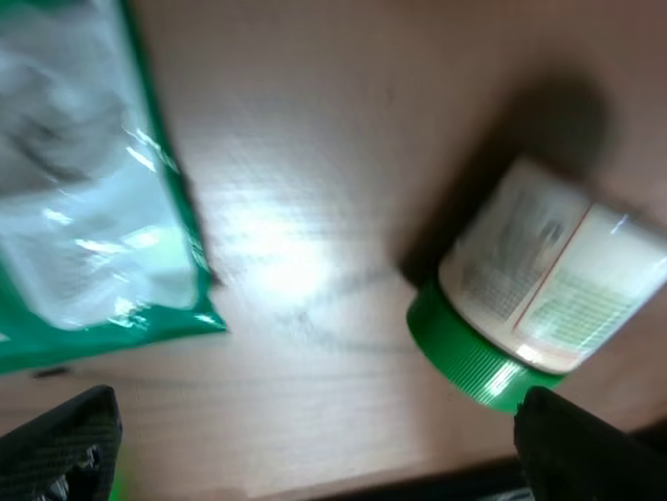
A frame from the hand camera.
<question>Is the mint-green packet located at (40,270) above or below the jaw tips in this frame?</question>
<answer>above</answer>
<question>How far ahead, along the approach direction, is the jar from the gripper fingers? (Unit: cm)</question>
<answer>6.1</answer>
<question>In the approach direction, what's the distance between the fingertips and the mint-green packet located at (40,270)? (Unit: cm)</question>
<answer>6.7</answer>
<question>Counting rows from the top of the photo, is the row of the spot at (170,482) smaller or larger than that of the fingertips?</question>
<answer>larger</answer>
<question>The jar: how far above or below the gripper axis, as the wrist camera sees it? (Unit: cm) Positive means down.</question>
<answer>-0.2</answer>
